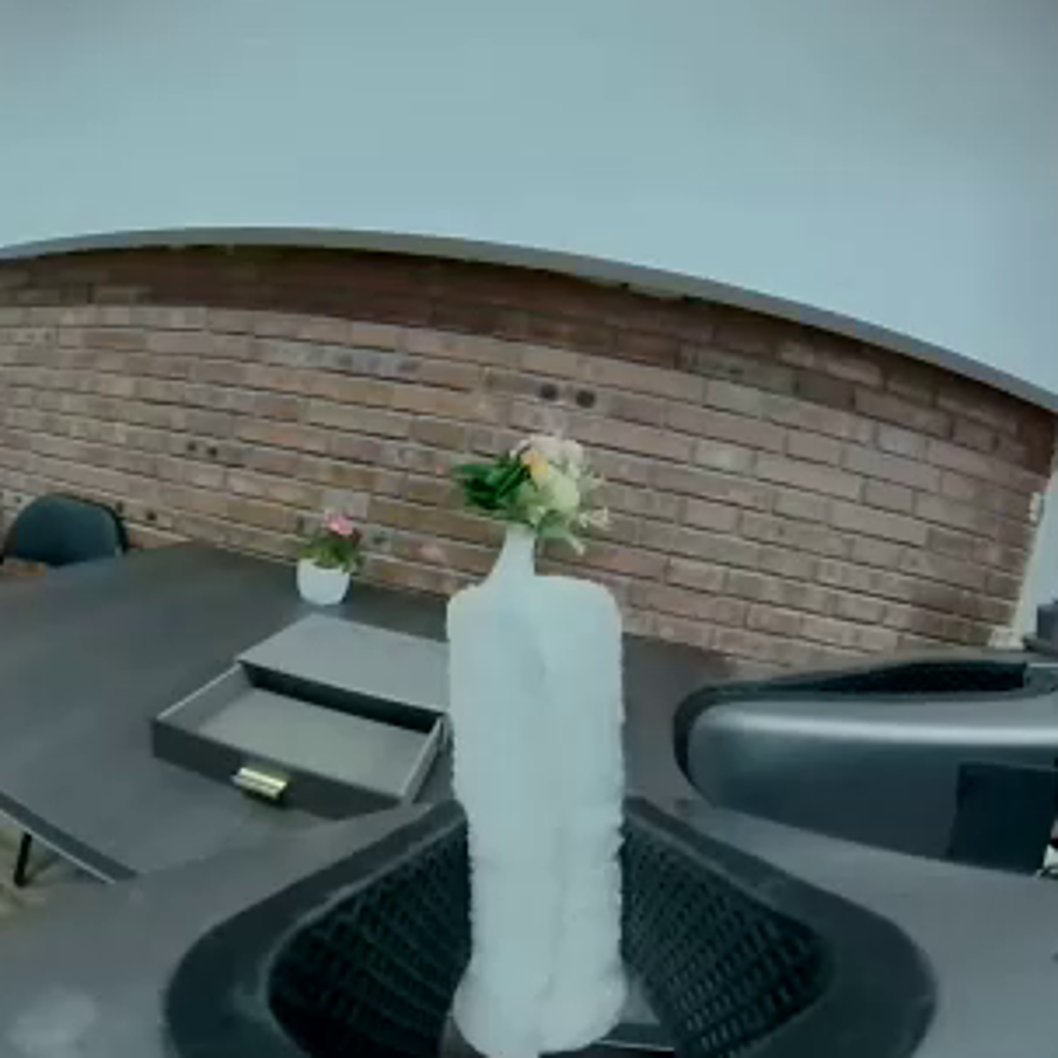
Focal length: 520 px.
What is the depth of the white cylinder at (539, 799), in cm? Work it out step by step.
Actual span ≈ 3.3 cm
Opposite edges: (459, 800), (624, 798)
Span in the image = √((624 - 459)² + (800 - 798)²) = 165 px
Depth = focal length × actual span / span in the image = 520 × 3.3 / 165 = 10.4 cm
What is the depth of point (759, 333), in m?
0.934
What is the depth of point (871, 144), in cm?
72.2
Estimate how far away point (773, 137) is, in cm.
74.9
